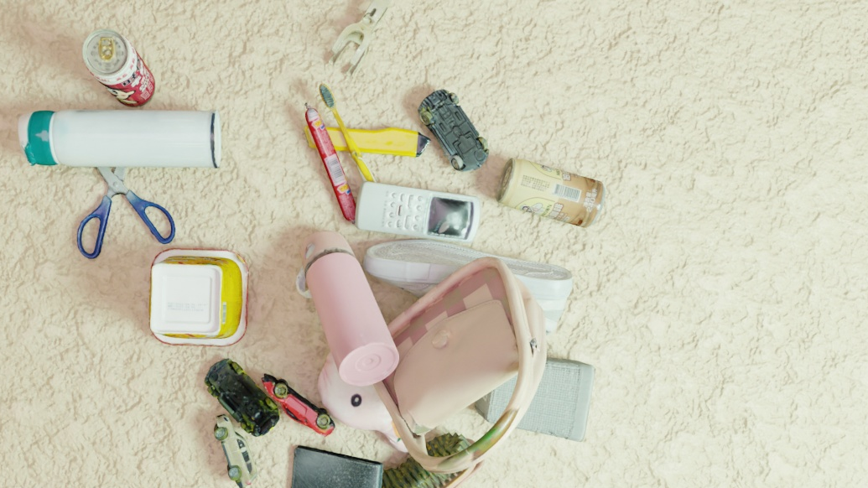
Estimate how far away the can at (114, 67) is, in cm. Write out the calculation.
Edges: (88, 36), (150, 98)
Real span across the view ≈ 9.8 cm
Span in pixels = sqrt((150 - 88)^2 + (98 - 36)^2) = 88 px
Focal length ≈ 770 px
Depth = focal length * real span / span in pixels = 770 * 9.8 / 88 = 85.8 cm
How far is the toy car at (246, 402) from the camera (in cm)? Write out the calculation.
Edges: (211, 366), (271, 429)
Real span across the view ≈ 10.4 cm
Span in pixels = sqrt((271 - 211)^2 + (429 - 366)^2) = 87 px
Depth = focal length * real span / span in pixels = 770 * 10.4 / 87 = 92.0 cm
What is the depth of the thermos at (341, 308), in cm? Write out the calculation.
Edges: (310, 236), (380, 381)
Real span across the view ≈ 17.9 cm
Span in pixels = sqrt((380 - 310)^2 + (381 - 236)^2) = 161 px
Depth = focal length * real span / span in pixels = 770 * 17.9 / 161 = 85.6 cm
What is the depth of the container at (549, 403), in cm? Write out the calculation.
Edges: (476, 401), (586, 424)
Real span across the view ≈ 13.3 cm
Span in pixels = sqrt((586 - 476)^2 + (424 - 401)^2) = 112 px
Depth = focal length * real span / span in pixels = 770 * 13.3 / 112 = 91.4 cm
